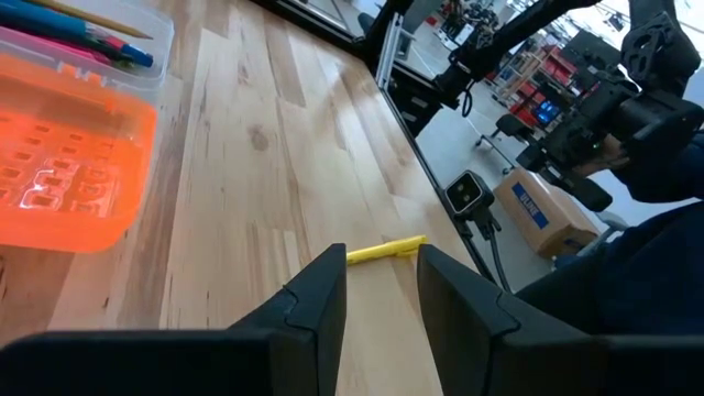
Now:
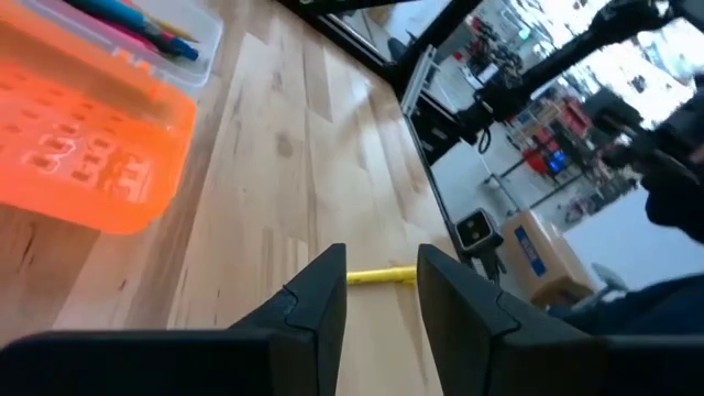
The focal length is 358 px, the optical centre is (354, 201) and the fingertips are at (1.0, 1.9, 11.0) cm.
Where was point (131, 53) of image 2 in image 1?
[77, 67]
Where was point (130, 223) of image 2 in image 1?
[102, 240]
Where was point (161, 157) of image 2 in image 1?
[126, 169]
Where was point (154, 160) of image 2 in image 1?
[120, 172]
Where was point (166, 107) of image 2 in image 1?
[126, 117]
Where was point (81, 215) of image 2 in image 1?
[49, 239]
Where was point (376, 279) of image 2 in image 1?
[370, 256]
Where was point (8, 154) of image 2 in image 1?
out of view
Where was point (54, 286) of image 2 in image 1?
[33, 316]
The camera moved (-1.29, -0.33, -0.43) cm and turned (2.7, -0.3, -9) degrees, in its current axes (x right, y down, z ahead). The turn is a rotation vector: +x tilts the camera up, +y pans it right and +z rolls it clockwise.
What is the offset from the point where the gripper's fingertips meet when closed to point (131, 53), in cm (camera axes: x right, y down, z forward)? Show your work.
Match in image 1: (77, 67)
Lens distortion: small
Corrected for the turn = (77, 67) rotated by (-2.7, 0.3, 9) degrees = (108, 46)
Disparity in x = 108 - 131 = -23 px
Pixels from centre = 108 - 354 = -246 px
Depth = (focal length * move right - pixels from centre * move ahead) / disparity = (358 * (-1.29) - (-246) * (-0.43)) / (-23) = (-461.82 - 105.78) / (-23) = -567.6 / (-23) = 24.7 cm
Right of the camera ~ -15.6 cm
Down from the camera ~ -10.4 cm
Offset = (right, down, depth) - fingertips = (-15.6, -10.4, 24.7) - (1.0, 1.9, 11.0) = (-16.6, -12.3, 13.7) cm
If I closed now, would that point be between the fingertips? no
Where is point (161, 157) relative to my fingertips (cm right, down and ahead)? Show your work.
Match in image 1: (126, 169)
Lens distortion: small
Corrected for the turn = (126, 169) rotated by (-2.7, 0.3, 9) degrees = (136, 151)
Disparity in x = 136 - 161 = -25 px
Pixels from centre = 136 - 354 = -218 px
Depth = (focal length * move right - pixels from centre * move ahead) / disparity = (358 * (-1.29) - (-218) * (-0.43)) / (-25) = (-461.82 - 93.74) / (-25) = -555.56 / (-25) = 22.2 cm
Right of the camera = (x - centre x) * depth / focal length = (161 - 354) * 22.2 / 358 = -12.0 cm
Down from the camera = (y - centre y) * depth / focal length = (157 - 201) * 22.2 / 358 = -2.7 cm
Offset = (right, down, depth) - fingertips = (-12.0, -2.7, 22.2) - (1.0, 1.9, 11.0) = (-13.0, -4.6, 11.2) cm
If I closed now, would that point be between the fingertips? no
